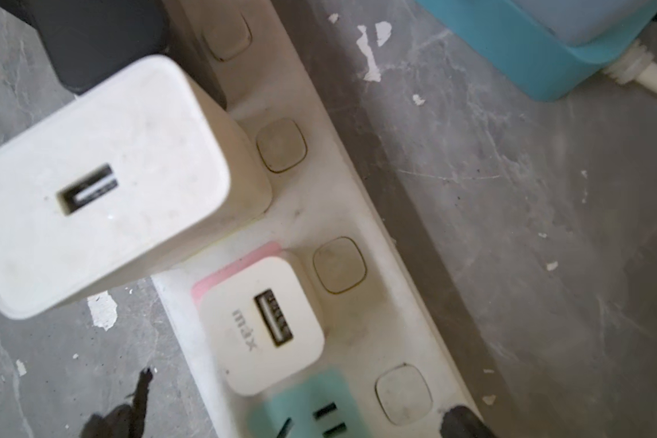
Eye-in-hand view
> How far must the fingertips go to be at the plug near <258, 311>? Round it.
3 cm.
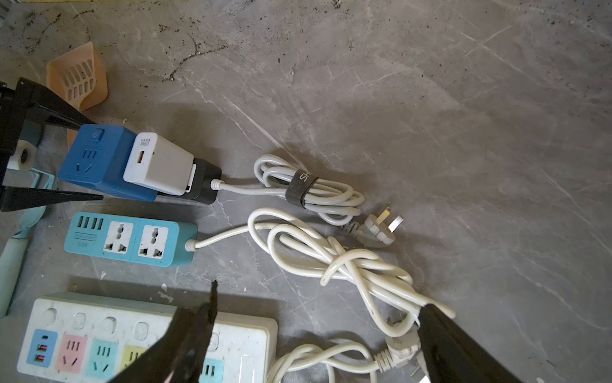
> How far must the fingertips go to be at the white USB charger? Round it.
22 cm.
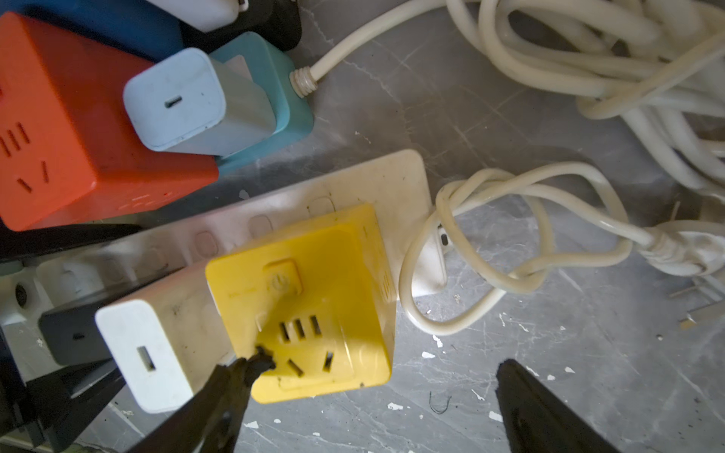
> How far must the fingertips go to be at the yellow cube? Round it.
4 cm.
